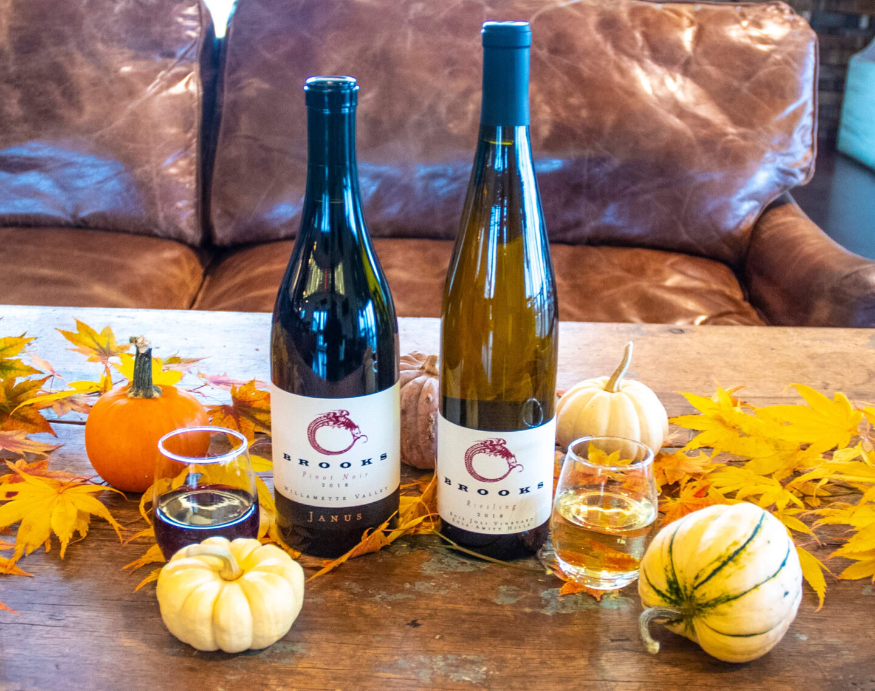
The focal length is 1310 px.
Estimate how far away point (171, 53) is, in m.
1.93
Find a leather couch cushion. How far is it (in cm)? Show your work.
Pixel: (575, 282)
Edges: (208, 273), (741, 295)
Size in pixels = sqrt((741 - 208)^2 + (295 - 273)^2) = 533 px
True size: about 73.8 cm
Depth = focal length * true size / size in pixels = 1310 * 73.8 / 533 = 181.4 cm
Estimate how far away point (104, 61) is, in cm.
191.1
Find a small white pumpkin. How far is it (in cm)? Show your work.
Pixel: (722, 581)
Edges: (638, 586), (801, 575)
Size in pixels = sqrt((801 - 638)^2 + (586 - 575)^2) = 163 px
True size: about 9.1 cm
Depth = focal length * true size / size in pixels = 1310 * 9.1 / 163 = 73.1 cm
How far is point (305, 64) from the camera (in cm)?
186.5
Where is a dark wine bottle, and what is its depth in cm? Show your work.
Pixel: (499, 333)
Edges: (494, 555), (507, 22)
Size in pixels = sqrt((507 - 494)^2 + (555 - 22)^2) = 533 px
True size: about 34.0 cm
Depth = focal length * true size / size in pixels = 1310 * 34.0 / 533 = 83.6 cm
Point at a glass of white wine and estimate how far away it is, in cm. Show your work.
Pixel: (604, 510)
Edges: (596, 587), (612, 436)
Size in pixels = sqrt((612 - 596)^2 + (587 - 436)^2) = 152 px
True size: about 9.2 cm
Depth = focal length * true size / size in pixels = 1310 * 9.2 / 152 = 79.3 cm
